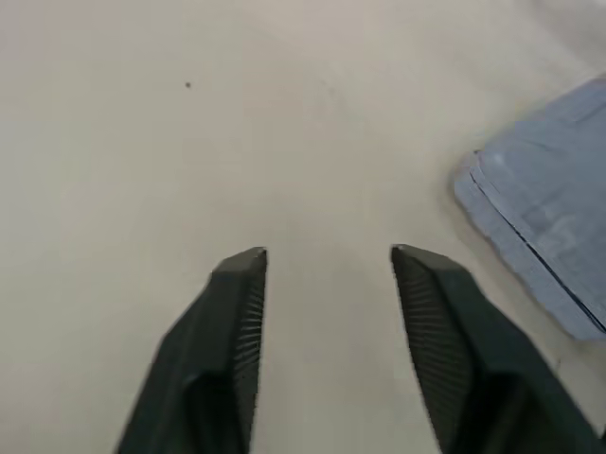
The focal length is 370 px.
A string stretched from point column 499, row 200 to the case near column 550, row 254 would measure 0.038 m.
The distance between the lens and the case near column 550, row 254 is 0.193 m.
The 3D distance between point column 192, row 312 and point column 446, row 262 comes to 0.052 m.
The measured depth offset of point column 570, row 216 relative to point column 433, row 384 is 0.134 m.
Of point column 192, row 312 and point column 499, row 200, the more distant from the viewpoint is point column 499, row 200.
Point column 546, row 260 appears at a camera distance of 0.191 m.
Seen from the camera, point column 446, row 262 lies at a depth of 0.079 m.
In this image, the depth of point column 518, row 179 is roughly 0.208 m.
